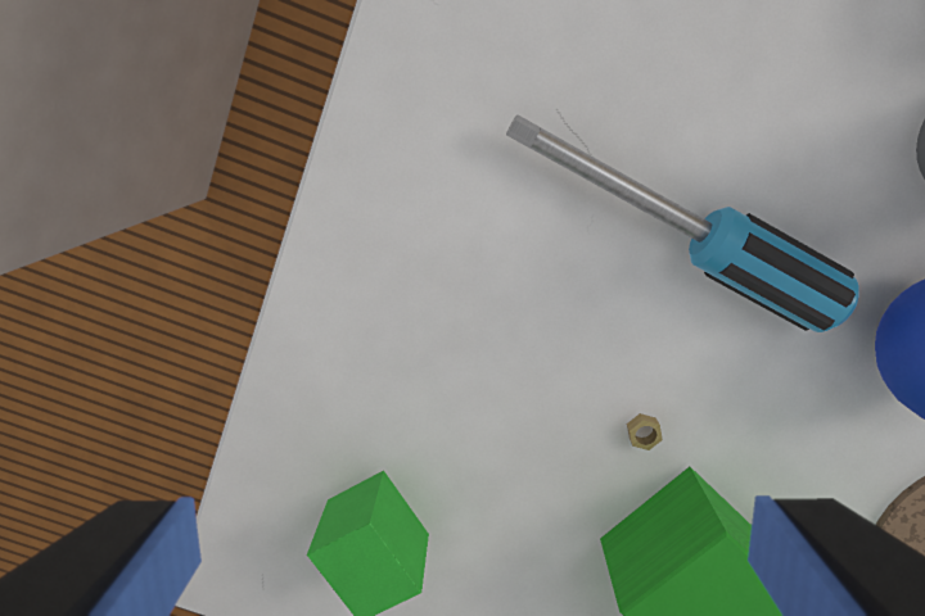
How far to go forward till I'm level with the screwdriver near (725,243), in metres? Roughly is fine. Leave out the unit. 0.17
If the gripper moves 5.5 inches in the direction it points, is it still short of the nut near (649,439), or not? yes
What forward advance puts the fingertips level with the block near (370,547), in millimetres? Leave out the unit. 161
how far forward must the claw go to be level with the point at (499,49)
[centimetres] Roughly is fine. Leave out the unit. 19
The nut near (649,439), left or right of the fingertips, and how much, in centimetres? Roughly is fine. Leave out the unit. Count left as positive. -8
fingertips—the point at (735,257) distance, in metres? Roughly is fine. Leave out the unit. 0.19
